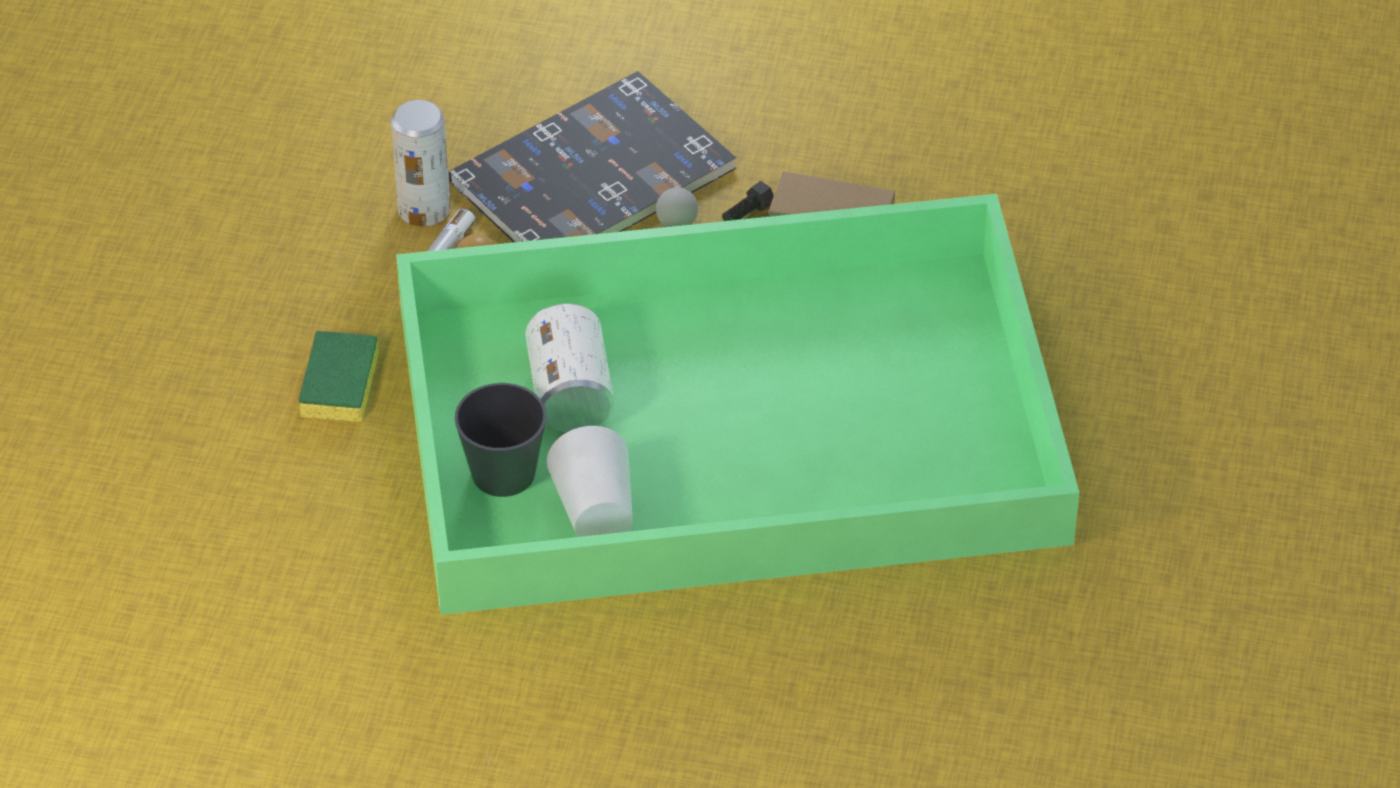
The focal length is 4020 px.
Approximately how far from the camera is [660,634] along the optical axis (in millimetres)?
3716

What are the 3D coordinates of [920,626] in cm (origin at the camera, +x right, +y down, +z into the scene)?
(20.4, 21.6, 372.3)

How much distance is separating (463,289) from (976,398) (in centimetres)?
51.9

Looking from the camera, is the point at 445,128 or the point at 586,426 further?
the point at 445,128

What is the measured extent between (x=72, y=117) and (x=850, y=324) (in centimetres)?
85.8

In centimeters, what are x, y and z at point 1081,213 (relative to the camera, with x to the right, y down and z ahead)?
(38.9, -18.4, 409.1)

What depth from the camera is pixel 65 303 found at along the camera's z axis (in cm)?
400.3

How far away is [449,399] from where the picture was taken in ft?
12.834

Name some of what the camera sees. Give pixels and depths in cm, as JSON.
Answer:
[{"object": "cup", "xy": [501, 436], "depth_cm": 385.3}, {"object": "battery", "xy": [454, 231], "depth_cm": 404.4}]

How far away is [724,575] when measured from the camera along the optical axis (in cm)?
374.9

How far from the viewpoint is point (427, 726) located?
3643 mm

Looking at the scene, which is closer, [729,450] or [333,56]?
[729,450]

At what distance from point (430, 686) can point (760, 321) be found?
552 mm

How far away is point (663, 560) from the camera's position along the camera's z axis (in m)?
3.721

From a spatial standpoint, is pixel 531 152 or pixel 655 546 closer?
pixel 655 546

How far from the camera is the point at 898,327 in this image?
397.8cm

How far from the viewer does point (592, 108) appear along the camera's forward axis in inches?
164.24

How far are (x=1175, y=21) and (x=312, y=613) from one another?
1193mm
